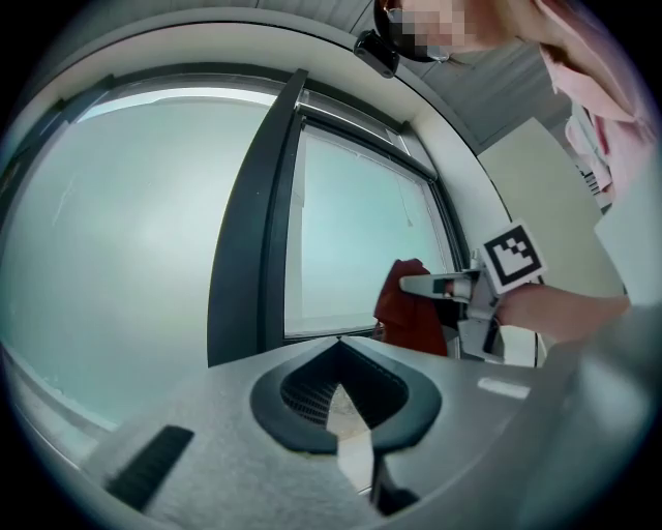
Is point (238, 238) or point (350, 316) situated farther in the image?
point (350, 316)

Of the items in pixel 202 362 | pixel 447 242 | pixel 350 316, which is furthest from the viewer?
pixel 447 242

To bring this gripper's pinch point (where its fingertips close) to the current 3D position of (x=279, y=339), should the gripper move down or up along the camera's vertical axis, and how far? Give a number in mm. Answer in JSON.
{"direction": "down", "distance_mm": 76}

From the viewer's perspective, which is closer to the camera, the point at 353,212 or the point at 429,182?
the point at 353,212

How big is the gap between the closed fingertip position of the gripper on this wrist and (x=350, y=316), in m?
0.31

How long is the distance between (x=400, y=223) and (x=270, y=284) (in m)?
0.61

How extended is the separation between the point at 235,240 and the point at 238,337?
0.515 feet

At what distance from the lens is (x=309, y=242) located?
43.1cm

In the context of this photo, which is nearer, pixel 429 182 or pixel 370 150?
pixel 370 150

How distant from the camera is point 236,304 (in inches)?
8.21

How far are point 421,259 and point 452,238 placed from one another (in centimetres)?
26.8

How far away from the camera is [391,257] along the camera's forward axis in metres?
0.55

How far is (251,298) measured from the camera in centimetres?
22.2

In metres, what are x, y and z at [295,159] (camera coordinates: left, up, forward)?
(0.116, 0.308, 0.409)

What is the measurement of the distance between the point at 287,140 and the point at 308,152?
199mm

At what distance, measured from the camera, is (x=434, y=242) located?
2.452 feet

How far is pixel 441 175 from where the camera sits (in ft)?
2.73

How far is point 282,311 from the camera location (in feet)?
0.87

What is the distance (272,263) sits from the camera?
0.28 meters

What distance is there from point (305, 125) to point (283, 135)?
0.23 m

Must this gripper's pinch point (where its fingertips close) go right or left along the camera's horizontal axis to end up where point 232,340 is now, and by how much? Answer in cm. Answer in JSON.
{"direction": "left", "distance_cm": 15.5}

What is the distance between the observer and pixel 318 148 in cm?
61.0

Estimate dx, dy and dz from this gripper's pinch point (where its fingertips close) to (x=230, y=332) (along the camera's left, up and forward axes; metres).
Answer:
(0.159, -0.047, 0.081)

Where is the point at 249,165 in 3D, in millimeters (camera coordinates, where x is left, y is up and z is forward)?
(196, 229, 303)

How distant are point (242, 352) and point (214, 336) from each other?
4.6cm

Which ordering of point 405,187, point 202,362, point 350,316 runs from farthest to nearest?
point 405,187
point 350,316
point 202,362

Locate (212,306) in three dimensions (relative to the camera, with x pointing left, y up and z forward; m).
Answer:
(0.179, -0.064, 0.192)
